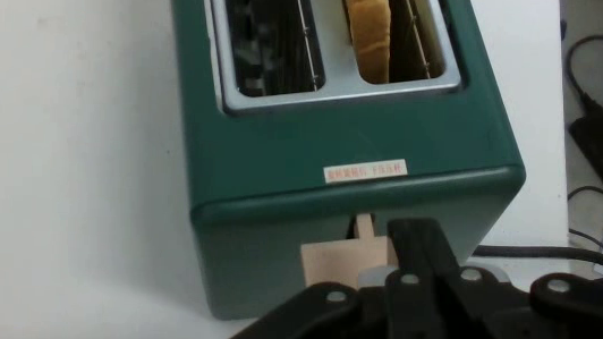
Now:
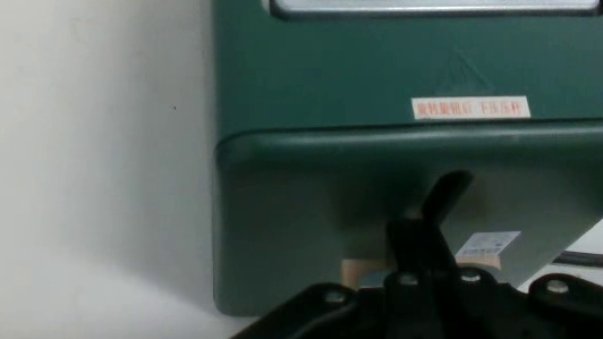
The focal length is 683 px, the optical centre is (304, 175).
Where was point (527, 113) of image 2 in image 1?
[405, 171]
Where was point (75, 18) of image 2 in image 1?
[80, 82]
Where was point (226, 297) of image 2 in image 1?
[218, 308]
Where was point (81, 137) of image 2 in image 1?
[93, 183]
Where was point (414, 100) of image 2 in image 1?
[325, 168]
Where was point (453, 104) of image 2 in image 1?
[353, 169]
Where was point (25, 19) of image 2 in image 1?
[39, 86]
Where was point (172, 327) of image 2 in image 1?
[178, 331]
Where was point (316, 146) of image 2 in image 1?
[259, 207]
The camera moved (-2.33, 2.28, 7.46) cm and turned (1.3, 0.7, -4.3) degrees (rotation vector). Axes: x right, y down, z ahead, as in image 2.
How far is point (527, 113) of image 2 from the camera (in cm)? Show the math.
In image 1: (405, 171)
Lens distortion: small
Without the rotation = (405, 171) rotated by (-1.3, -0.7, 4.3) degrees = (396, 194)
Shift in x = 396 - 527 = -131 px
Pixels from centre = 396 - 304 = 92 px
Depth = (focal length × move right - pixels from centre × move ahead) / shift = (683 × (-2.33) - 92 × 7.46) / (-131) = (-1591.39 - 686.32) / (-131) = -2277.71 / (-131) = 17.4 cm
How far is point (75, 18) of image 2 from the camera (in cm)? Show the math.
In image 1: (80, 82)
Lens distortion: small
Without the rotation = (80, 82) rotated by (-1.3, -0.7, 4.3) degrees = (78, 81)
Shift in y = 81 - 18 = 63 px
Pixels from centre = 81 - 175 = -94 px
Depth = (focal length × move down - pixels from centre × move ahead) / shift = (683 × 2.28 - (-94) × 7.46) / 63 = (1557.24 - (-701.24)) / 63 = 2258.48 / 63 = 35.8 cm
